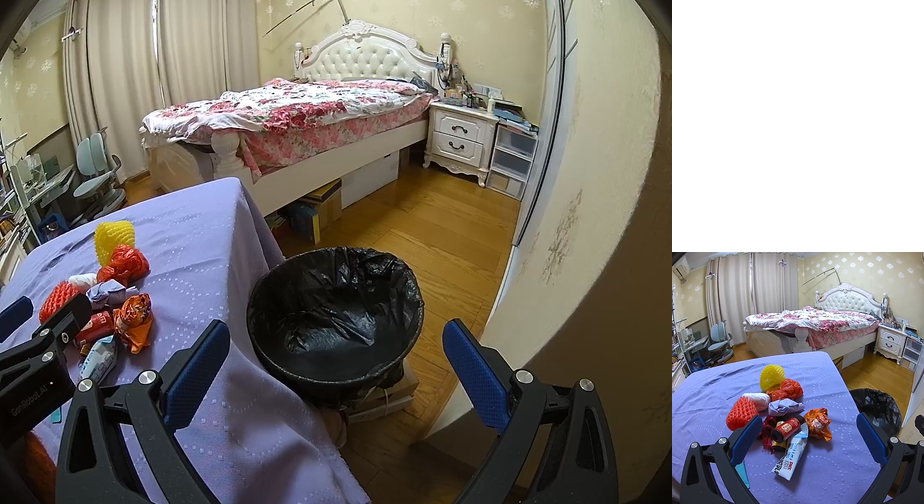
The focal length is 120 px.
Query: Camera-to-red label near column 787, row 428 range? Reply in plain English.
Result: It's 6.4 inches away.
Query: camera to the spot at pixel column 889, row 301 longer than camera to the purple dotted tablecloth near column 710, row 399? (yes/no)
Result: yes
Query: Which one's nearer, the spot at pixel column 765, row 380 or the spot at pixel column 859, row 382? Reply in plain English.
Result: The spot at pixel column 765, row 380 is closest.
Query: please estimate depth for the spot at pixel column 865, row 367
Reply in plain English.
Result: Close to 56.6 inches.
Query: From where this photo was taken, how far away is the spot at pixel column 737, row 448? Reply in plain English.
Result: That's 2.5 inches.
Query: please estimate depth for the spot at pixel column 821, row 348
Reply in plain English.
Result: Looks like 37.5 inches.
